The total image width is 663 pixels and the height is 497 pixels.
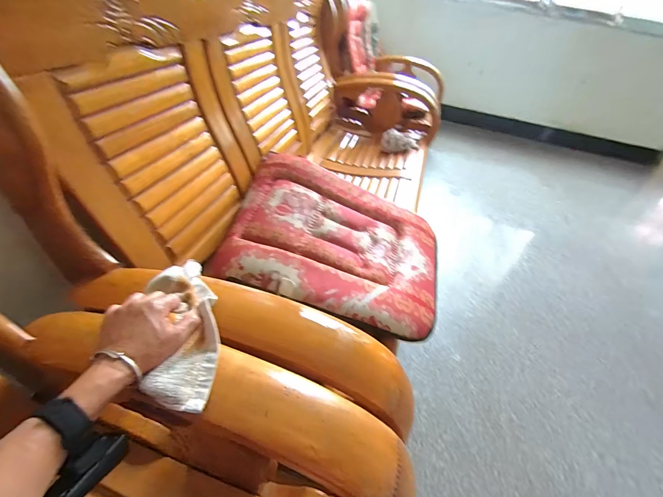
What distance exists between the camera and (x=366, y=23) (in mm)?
2257

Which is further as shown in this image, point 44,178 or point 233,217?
point 233,217

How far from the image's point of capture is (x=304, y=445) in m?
0.375

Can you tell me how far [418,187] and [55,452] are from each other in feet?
4.480

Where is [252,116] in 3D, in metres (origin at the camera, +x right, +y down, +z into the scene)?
(-0.274, -0.458, 1.088)

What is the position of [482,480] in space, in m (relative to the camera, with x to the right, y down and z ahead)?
(0.426, 0.655, 0.889)

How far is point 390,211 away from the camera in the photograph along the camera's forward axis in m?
1.064

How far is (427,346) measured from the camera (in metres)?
1.213

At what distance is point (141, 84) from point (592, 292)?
2040 mm

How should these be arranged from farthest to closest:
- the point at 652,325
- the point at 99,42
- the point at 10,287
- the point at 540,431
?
1. the point at 652,325
2. the point at 540,431
3. the point at 10,287
4. the point at 99,42

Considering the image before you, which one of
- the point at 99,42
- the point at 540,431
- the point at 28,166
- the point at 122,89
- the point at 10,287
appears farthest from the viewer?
the point at 540,431

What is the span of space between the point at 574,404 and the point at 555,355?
0.198 metres

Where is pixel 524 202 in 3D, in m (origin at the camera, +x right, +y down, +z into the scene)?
(1.408, -0.338, 2.292)

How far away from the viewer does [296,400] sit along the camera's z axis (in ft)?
1.312

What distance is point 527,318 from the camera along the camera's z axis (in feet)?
4.564

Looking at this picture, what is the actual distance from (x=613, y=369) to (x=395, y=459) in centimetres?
137.3

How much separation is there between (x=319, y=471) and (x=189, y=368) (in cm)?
20.2

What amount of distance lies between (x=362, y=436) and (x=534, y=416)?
972 millimetres

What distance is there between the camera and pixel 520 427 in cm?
102.1

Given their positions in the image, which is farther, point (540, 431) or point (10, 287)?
point (540, 431)

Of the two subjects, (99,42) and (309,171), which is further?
(309,171)

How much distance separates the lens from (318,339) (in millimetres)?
488

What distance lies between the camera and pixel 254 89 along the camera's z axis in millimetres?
1109
